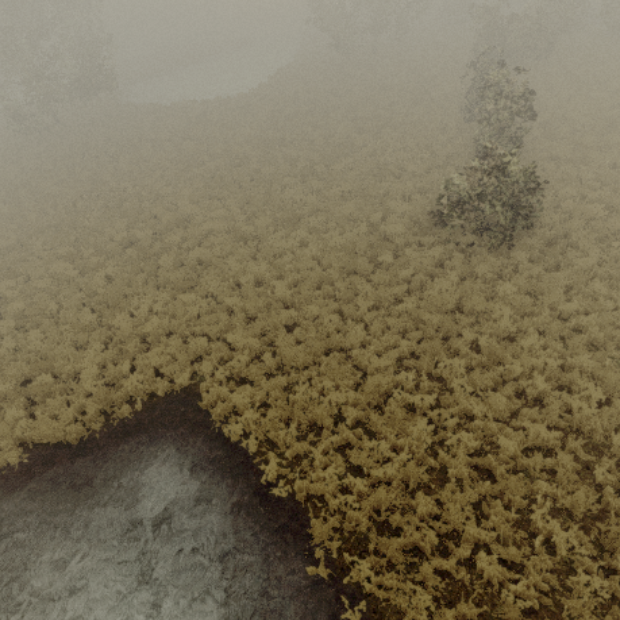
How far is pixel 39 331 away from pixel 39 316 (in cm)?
90

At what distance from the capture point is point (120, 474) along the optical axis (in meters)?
9.50

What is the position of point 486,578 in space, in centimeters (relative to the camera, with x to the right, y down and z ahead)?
(292, 450, 722)

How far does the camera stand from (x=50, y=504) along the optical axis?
902 centimetres

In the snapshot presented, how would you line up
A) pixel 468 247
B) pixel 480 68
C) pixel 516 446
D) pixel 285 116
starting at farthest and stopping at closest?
pixel 285 116, pixel 480 68, pixel 468 247, pixel 516 446

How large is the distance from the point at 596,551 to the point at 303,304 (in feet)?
29.7

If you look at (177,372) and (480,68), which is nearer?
(177,372)

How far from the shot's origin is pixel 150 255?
17157 millimetres

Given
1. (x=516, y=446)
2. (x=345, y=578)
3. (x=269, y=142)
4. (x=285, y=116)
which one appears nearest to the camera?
(x=345, y=578)

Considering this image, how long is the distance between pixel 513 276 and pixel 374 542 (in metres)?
9.33

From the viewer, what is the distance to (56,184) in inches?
1050

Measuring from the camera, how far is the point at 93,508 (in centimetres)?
888

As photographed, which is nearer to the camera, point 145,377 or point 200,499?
point 200,499

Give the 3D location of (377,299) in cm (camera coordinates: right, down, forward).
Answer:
(197, -29, 1327)

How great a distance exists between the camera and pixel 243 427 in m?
9.86

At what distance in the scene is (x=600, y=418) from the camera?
30.8 ft

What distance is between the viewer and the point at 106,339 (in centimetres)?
1316

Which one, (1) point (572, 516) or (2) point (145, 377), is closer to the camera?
(1) point (572, 516)

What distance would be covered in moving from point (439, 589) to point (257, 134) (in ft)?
88.3

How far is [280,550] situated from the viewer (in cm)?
790

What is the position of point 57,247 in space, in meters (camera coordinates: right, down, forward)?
(-11.44, -2.78, 18.77)
